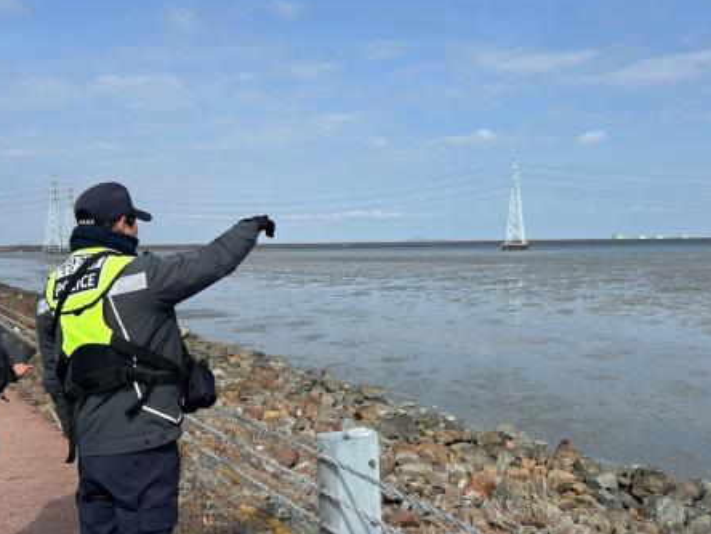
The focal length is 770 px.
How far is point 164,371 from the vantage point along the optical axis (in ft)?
9.65

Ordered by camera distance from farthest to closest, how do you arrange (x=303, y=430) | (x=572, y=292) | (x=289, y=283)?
(x=289, y=283) > (x=572, y=292) > (x=303, y=430)

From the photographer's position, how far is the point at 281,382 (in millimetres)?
16087

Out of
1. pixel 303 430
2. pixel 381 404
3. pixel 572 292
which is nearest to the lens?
pixel 303 430

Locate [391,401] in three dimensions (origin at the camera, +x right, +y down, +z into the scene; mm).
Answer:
(703, 2651, 15152)

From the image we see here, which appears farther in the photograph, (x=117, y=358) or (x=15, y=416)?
(x=15, y=416)

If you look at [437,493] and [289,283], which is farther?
[289,283]

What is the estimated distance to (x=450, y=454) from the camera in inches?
420

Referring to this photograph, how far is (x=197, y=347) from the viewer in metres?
20.7

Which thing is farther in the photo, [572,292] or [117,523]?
[572,292]

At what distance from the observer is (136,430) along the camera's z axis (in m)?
2.91

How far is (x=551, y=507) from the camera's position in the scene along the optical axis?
27.0ft

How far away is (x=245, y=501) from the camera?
20.0 feet

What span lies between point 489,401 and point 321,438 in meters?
12.7

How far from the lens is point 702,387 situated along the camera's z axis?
16.4 metres

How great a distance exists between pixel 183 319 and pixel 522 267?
49.0 metres

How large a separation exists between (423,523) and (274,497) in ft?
6.06

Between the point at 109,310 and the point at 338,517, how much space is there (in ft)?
4.29

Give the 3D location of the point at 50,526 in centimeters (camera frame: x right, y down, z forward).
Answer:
(-217, 185, 532)

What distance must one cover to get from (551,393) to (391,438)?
5535 mm

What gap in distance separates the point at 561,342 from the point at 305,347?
749 cm

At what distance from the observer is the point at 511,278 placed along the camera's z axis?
55457 millimetres

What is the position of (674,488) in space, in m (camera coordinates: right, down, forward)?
(3.92, 2.72, 9.66)
